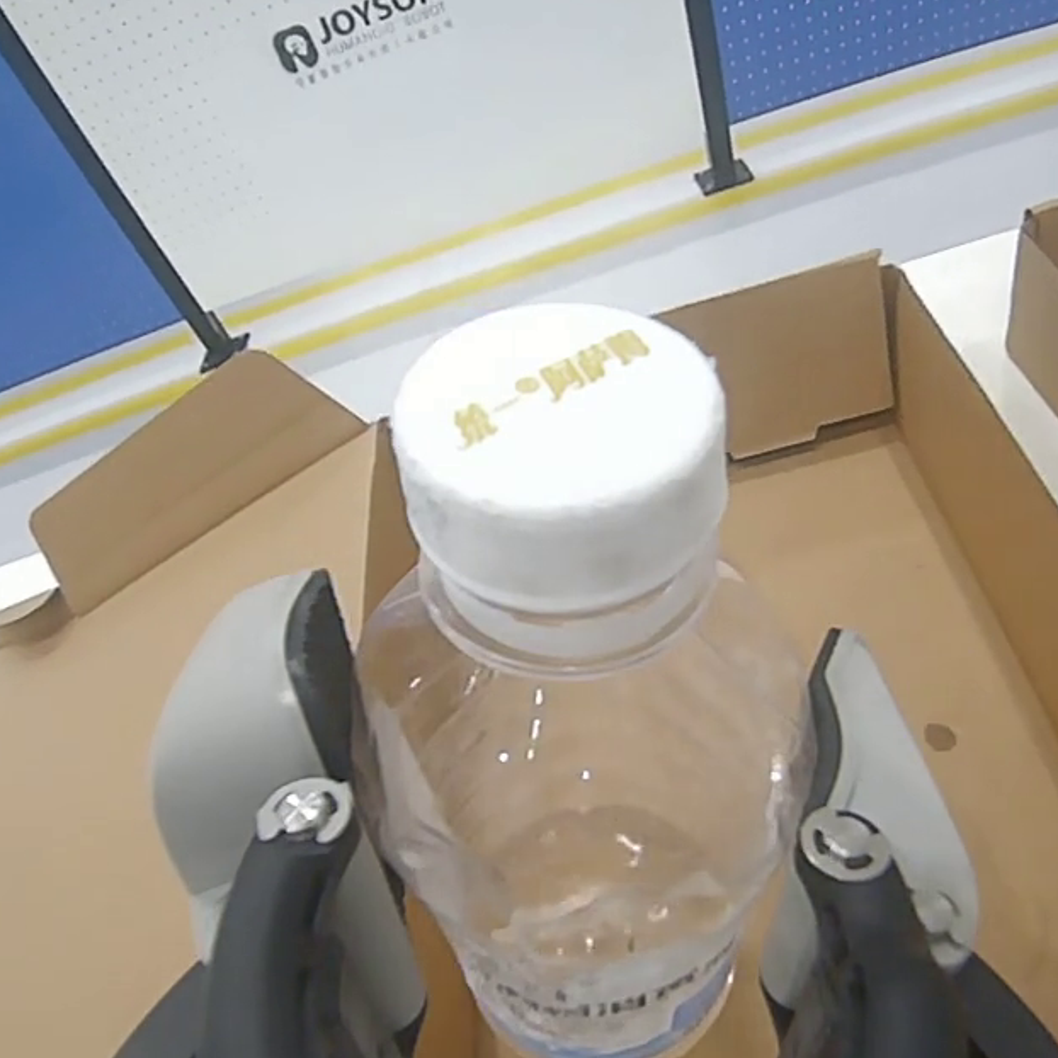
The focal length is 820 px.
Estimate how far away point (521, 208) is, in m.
2.186
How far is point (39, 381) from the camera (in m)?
2.359
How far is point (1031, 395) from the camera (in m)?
0.344
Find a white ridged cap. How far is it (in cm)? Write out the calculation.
Pixel: (555, 436)
Edge pixels: (398, 462), (724, 454)
Span in the image = √((724 − 398)² + (462 − 454)²) = 326 px
Actual span ≈ 3.3 cm
Depth = focal length × actual span / span in the image = 820 × 3.3 / 326 = 8.3 cm
